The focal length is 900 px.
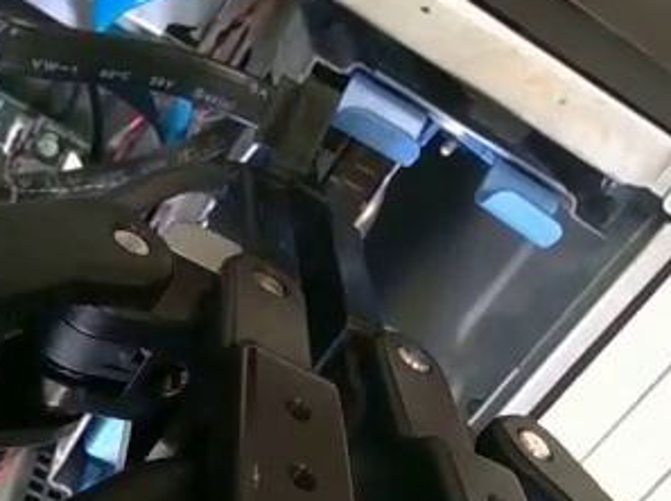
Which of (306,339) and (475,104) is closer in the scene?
(306,339)

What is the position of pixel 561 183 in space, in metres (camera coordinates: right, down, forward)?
(0.042, -0.013, 0.174)

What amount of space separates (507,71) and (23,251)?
8.6cm

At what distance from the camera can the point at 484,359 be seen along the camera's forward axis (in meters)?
0.199

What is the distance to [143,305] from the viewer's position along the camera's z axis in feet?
0.352

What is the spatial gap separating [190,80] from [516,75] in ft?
0.173

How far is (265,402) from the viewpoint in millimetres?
91

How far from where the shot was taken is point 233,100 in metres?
0.139

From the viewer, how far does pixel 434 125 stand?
0.174m

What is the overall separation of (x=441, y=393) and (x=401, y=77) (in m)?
0.065

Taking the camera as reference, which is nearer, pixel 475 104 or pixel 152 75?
pixel 152 75

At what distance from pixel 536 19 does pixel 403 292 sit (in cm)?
11.2

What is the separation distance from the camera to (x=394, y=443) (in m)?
0.108

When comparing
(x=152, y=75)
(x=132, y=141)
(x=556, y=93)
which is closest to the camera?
(x=152, y=75)

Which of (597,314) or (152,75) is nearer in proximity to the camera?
(152,75)

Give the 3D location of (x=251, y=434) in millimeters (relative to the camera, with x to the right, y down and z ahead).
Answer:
(-8, 18, 86)

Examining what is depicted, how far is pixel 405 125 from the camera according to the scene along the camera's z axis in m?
0.162

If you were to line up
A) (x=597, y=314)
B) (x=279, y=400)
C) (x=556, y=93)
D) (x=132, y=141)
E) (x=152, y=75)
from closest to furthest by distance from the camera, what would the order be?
1. (x=279, y=400)
2. (x=152, y=75)
3. (x=556, y=93)
4. (x=597, y=314)
5. (x=132, y=141)

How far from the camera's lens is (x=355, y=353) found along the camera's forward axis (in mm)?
125

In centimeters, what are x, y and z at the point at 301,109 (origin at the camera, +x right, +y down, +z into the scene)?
(-0.5, -2.1, 13.7)

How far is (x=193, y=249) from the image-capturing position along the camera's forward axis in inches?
4.94

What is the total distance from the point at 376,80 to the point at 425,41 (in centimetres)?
1.9

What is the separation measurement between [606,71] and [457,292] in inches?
3.39
